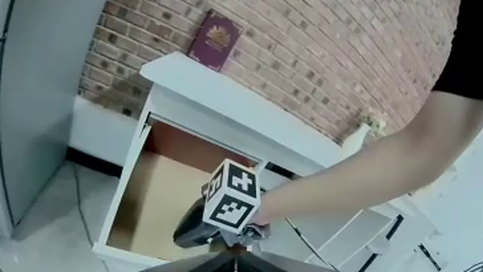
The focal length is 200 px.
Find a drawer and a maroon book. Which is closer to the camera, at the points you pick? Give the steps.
Drawer: pixel (150, 194), depth ≈ 45.4 cm
Maroon book: pixel (218, 37), depth ≈ 76.5 cm
Compare the depths: 45.4 < 76.5
Closer to the camera: drawer
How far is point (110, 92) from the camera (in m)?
0.836
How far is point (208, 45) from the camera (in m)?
0.777
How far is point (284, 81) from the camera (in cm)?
96.4
